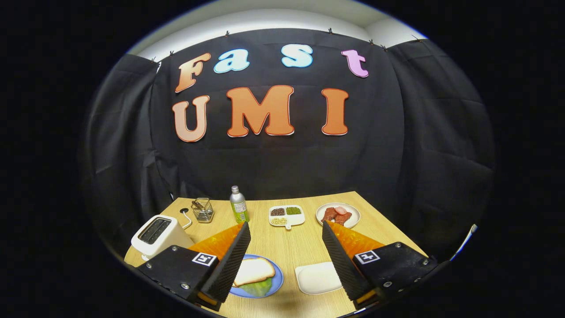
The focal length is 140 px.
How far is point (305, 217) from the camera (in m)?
0.616
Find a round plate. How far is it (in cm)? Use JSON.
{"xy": [338, 215], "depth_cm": 57.8}
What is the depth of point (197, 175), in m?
0.859
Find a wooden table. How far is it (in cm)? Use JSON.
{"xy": [287, 247], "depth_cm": 43.6}
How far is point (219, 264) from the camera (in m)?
0.064
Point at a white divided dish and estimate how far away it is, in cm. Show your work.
Pixel: (287, 216)
Opposite edges: (268, 217), (305, 217)
Size in pixels = 305 - 268 = 37 px
Actual size ≈ 16.3 cm
Distance from the camera = focal length · actual size / size in pixels = 140 · 16.3 / 37 = 61.7 cm
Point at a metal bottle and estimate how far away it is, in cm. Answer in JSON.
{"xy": [239, 205], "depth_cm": 53.2}
